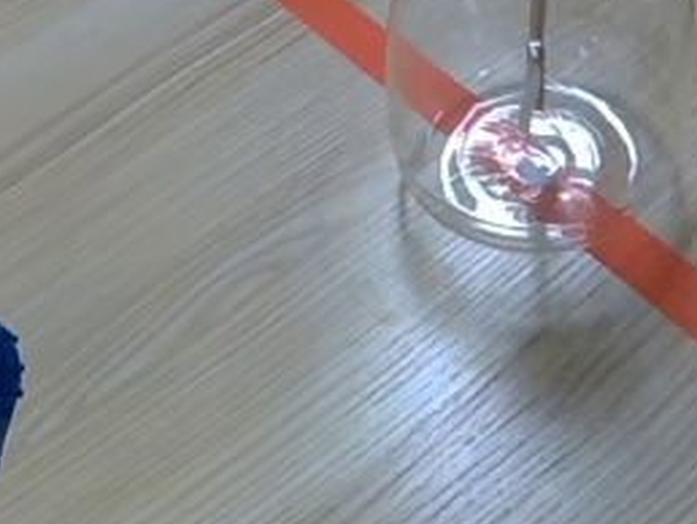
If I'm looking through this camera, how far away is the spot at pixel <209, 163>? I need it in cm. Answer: 37.3 cm
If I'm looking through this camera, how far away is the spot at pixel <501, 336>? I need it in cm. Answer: 32.0 cm
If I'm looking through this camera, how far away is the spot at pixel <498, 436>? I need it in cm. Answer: 30.2 cm
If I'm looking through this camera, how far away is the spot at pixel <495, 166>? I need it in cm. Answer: 30.3 cm
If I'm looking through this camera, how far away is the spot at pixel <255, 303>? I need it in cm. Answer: 33.8 cm
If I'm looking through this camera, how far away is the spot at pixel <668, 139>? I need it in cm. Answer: 32.3 cm
